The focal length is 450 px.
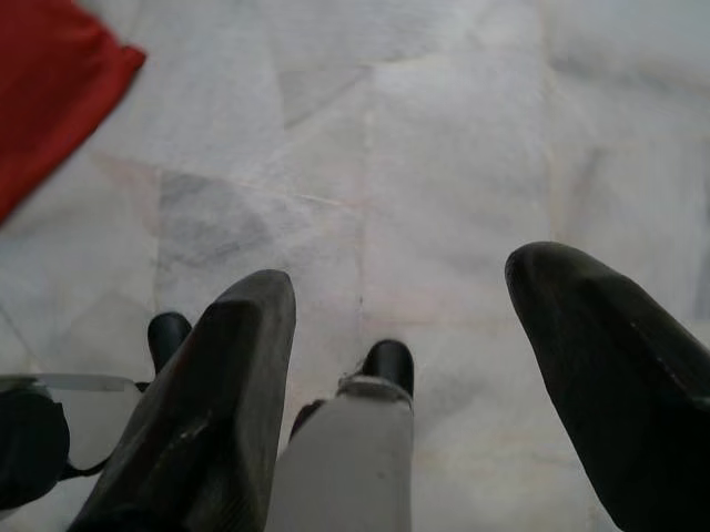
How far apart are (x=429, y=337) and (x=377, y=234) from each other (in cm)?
16.6

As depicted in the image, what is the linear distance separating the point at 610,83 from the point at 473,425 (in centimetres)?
51.5

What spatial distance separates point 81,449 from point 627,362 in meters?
0.42

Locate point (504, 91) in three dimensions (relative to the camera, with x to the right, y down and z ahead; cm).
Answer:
(21.6, -23.7, 63.8)

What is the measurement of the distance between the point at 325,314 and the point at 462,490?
1.038 ft

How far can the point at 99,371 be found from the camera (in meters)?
0.70

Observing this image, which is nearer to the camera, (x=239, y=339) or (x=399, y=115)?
(x=239, y=339)

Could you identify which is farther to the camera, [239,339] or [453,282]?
[453,282]

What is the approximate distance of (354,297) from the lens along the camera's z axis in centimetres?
66.0

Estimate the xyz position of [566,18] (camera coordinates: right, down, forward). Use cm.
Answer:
(30.1, -33.7, 63.2)

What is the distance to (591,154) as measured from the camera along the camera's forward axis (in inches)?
24.71

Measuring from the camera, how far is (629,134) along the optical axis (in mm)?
624

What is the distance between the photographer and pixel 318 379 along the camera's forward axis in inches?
25.98

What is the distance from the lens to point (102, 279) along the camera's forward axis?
699mm

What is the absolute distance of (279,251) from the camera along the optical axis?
672 millimetres

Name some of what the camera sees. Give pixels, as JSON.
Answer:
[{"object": "red pillow", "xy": [50, 95]}]

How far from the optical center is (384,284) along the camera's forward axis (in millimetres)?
656
